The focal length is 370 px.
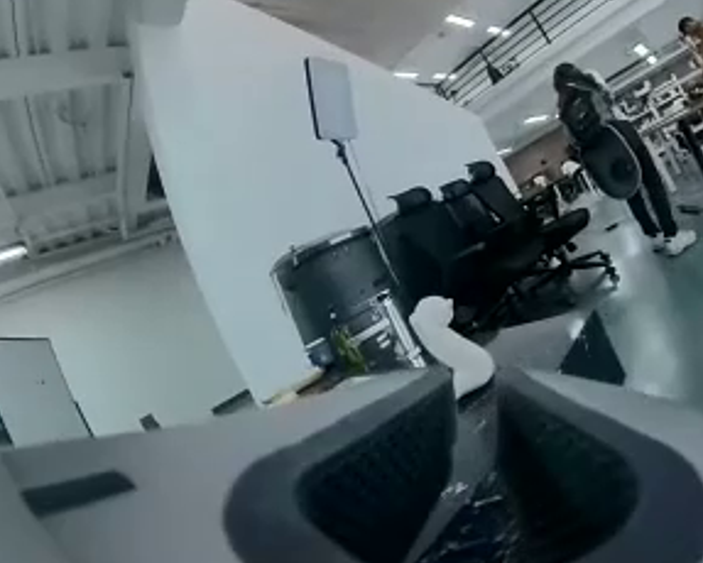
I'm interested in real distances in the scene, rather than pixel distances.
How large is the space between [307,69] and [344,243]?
96.4 centimetres

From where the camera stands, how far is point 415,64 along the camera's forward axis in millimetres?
8096

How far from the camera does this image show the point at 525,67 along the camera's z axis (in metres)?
5.294

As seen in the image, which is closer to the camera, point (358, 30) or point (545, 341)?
point (545, 341)

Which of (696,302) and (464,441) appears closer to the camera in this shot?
(464,441)

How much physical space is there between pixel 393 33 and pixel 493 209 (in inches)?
270.40

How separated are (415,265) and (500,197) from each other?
0.846 m

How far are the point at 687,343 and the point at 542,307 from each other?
4.119 feet

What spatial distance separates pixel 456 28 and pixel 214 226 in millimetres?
8151

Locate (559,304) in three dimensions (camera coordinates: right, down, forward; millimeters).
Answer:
(1339, 205, 2206)

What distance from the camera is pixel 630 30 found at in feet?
12.358

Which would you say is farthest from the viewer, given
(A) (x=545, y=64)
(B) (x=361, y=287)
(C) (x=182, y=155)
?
(A) (x=545, y=64)

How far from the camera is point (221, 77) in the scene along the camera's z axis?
2689 millimetres

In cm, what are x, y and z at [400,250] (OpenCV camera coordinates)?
(33.6, -20.9, 260.7)

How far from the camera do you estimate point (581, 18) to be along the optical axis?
13.608 feet

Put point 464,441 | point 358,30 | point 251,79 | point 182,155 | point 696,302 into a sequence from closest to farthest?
point 464,441
point 696,302
point 182,155
point 251,79
point 358,30

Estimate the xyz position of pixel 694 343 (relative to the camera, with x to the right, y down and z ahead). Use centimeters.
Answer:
(125.4, 32.2, 104.3)

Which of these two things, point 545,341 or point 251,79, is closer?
point 545,341

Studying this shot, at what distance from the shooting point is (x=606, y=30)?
153.80 inches

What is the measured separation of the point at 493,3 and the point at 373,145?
20.304 feet

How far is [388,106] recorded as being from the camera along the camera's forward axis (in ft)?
11.982

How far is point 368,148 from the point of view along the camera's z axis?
3.231m

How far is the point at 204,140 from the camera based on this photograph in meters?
1.810
